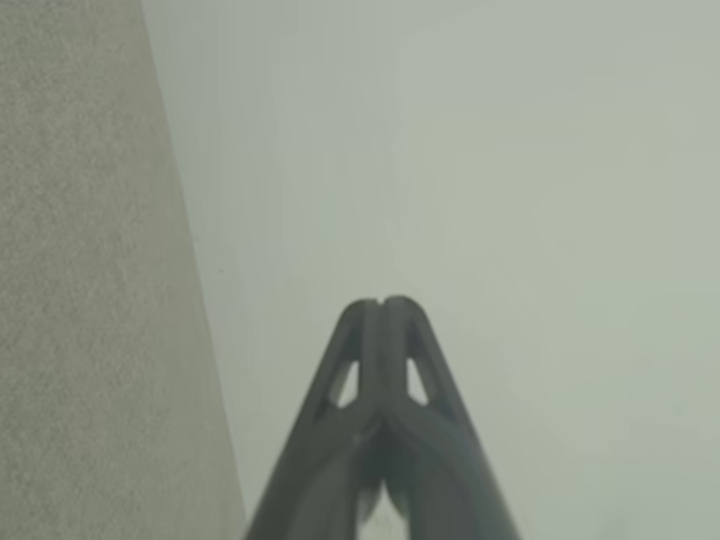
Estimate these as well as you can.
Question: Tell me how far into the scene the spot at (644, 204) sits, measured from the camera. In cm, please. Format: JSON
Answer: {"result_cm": 63.8}

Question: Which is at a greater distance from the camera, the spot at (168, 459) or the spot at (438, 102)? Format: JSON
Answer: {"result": "spot at (438, 102)"}

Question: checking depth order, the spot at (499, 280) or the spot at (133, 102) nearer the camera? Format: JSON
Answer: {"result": "spot at (133, 102)"}

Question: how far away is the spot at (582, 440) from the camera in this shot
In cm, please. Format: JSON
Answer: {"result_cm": 83.4}

